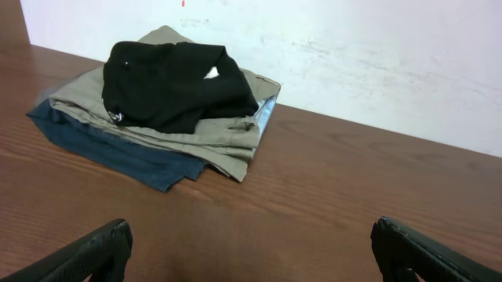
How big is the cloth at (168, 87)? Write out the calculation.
True span ≈ 19.8 cm
Opposite edges: (103, 87), (249, 88)
Span in the image = √((249 - 103)² + (88 - 87)²) = 146 px
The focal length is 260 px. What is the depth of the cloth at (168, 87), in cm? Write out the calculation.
Distance = focal length × true span / span in the image = 260 × 19.8 / 146 = 35.3 cm
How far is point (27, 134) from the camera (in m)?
0.340
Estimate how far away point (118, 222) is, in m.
0.087
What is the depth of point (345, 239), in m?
0.315
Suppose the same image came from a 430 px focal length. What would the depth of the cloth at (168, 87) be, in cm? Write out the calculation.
Distance = focal length × true span / span in the image = 430 × 19.8 / 146 = 58.3 cm
